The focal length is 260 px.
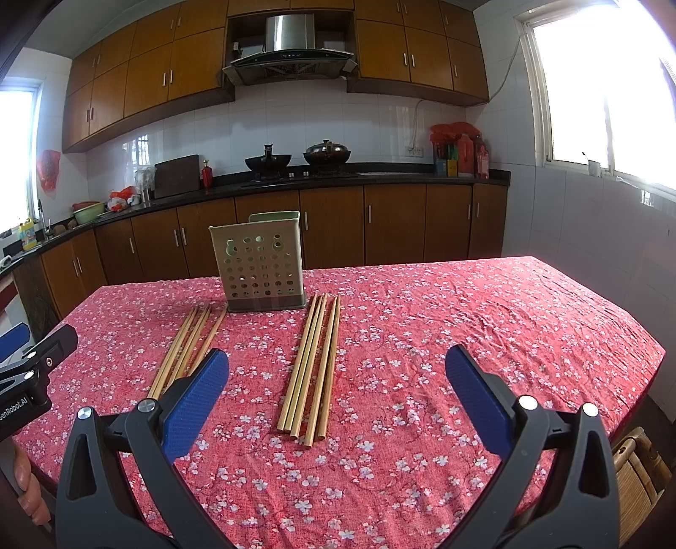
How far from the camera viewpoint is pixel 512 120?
1.376 m

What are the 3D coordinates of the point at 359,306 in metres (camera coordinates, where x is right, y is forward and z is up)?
(0.035, 0.411, -0.050)

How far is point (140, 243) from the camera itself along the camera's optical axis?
1.339 meters

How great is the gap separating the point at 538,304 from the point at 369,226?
4.151 ft

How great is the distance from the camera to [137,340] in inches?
12.27

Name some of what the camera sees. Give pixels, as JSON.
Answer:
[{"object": "woven stool", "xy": [638, 465]}]

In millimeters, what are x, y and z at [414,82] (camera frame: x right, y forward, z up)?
(545, 1429, 1366)

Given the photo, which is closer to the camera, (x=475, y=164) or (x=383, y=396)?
(x=383, y=396)

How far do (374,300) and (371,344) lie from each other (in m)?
0.118

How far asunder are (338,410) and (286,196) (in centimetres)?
136.0

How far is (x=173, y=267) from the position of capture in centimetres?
144.5

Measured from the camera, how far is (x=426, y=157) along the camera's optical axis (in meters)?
2.007

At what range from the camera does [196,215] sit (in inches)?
53.46

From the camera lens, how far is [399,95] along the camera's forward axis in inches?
68.83

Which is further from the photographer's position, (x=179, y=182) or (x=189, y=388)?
(x=179, y=182)

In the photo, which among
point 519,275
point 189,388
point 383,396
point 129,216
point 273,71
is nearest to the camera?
point 189,388

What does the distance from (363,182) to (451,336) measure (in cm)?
130.6

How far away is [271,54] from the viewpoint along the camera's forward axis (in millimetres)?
1147
